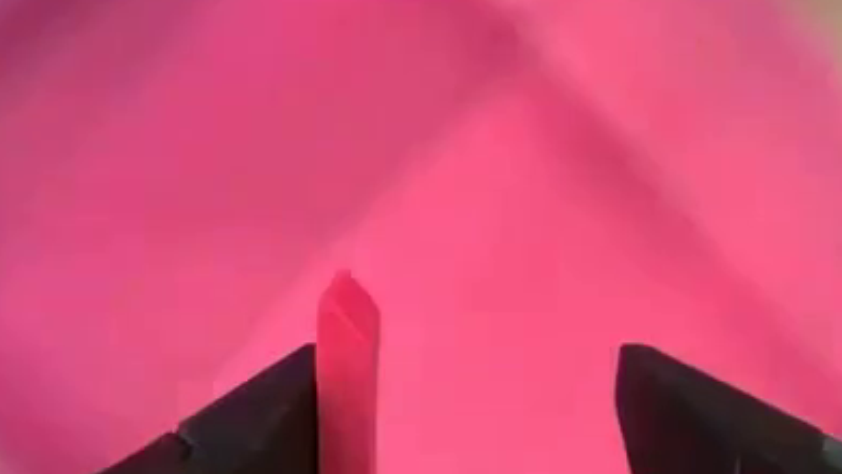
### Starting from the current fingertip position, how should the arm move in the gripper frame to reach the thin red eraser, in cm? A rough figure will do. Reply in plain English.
You'd move 2 centimetres left, 0 centimetres down and 1 centimetre back.

